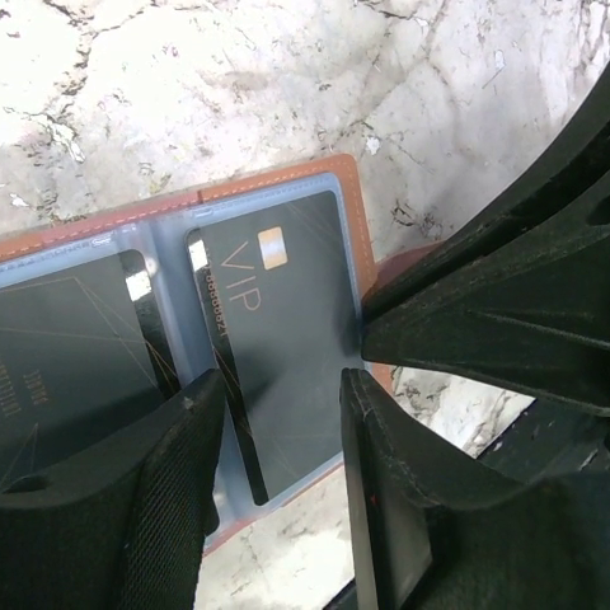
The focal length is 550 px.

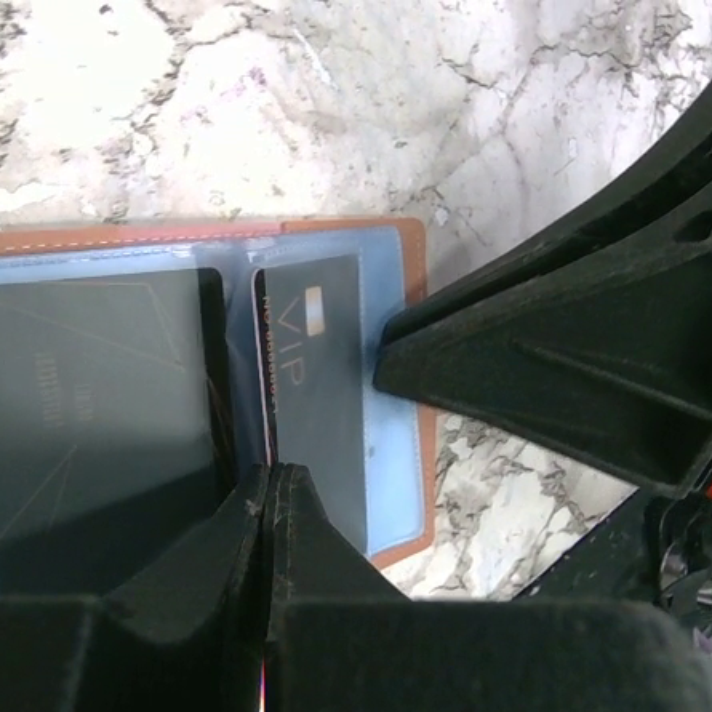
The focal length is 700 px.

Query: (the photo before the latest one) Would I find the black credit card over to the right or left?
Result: left
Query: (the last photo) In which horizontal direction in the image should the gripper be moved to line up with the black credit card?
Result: left
